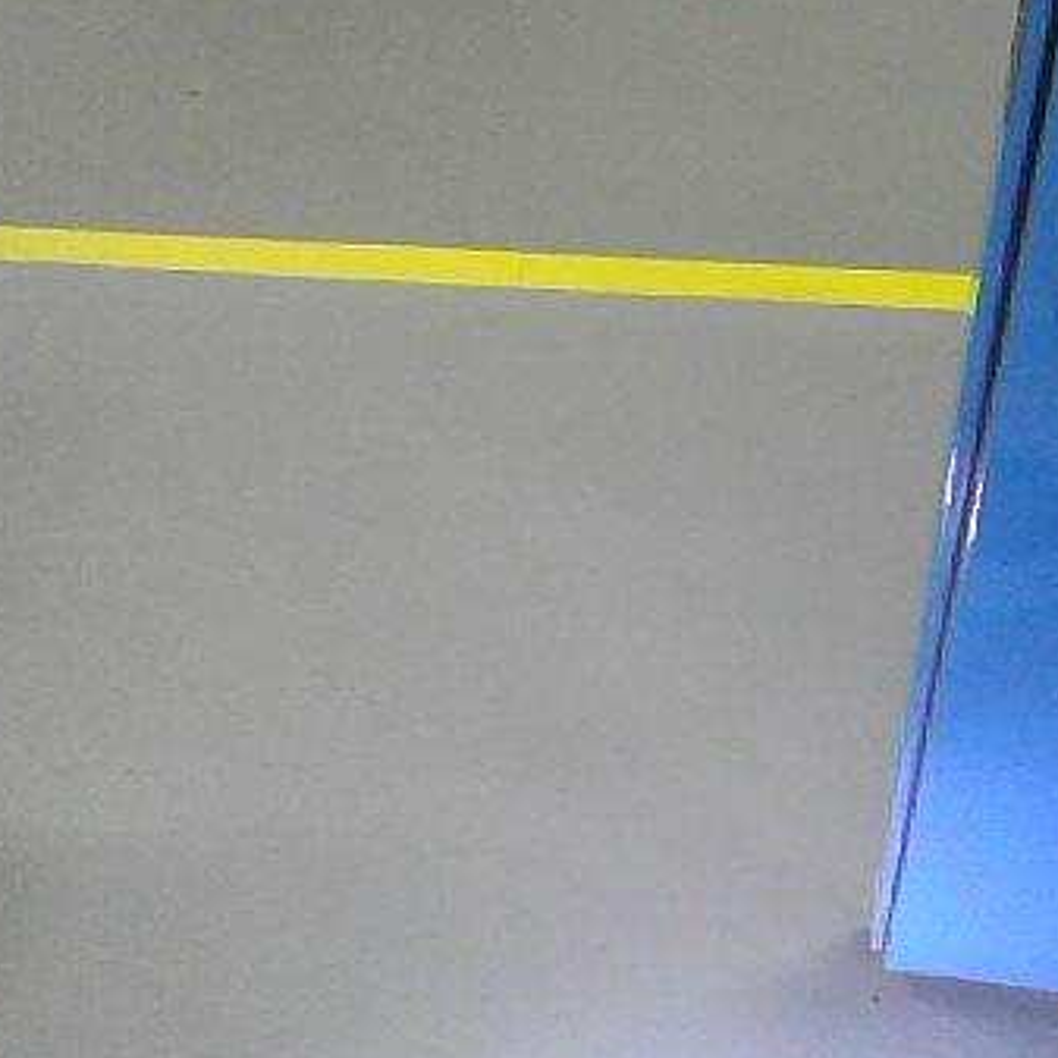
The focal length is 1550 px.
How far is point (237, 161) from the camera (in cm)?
193.5
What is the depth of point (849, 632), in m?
1.458
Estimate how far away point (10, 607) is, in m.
1.503
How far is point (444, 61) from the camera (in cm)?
197.0
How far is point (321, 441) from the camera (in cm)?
159.9
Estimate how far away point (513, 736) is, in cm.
139.8
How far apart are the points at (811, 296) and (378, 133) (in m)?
0.585
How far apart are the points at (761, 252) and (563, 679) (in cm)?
56.5
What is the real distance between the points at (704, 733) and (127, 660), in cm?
56.2
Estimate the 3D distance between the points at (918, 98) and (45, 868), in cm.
129.4
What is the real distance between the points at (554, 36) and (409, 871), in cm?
111.7
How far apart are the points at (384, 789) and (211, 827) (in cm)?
15.2
